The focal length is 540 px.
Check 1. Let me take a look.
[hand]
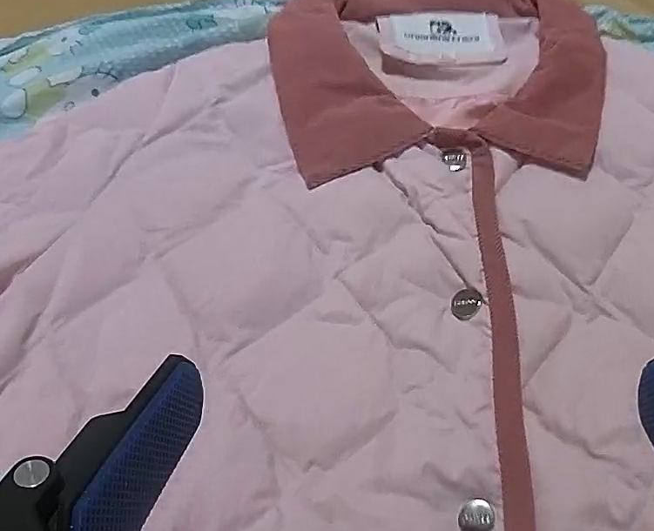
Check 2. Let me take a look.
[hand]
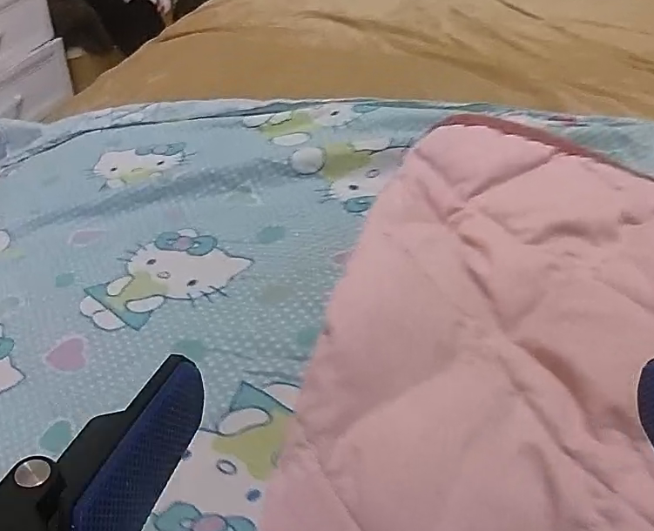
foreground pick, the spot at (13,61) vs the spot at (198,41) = the spot at (198,41)
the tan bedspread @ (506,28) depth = 73 cm
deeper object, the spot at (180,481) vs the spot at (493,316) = the spot at (180,481)
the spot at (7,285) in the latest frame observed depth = 38 cm
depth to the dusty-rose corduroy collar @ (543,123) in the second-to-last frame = 29 cm
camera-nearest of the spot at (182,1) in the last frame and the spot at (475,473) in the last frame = the spot at (475,473) in the last frame
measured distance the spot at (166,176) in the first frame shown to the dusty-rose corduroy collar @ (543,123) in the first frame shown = 23 cm
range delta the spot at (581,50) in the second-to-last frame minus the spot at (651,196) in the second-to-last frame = 5 cm
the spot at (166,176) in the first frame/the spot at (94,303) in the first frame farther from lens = the spot at (166,176) in the first frame
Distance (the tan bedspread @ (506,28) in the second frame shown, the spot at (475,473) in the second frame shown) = 76 cm
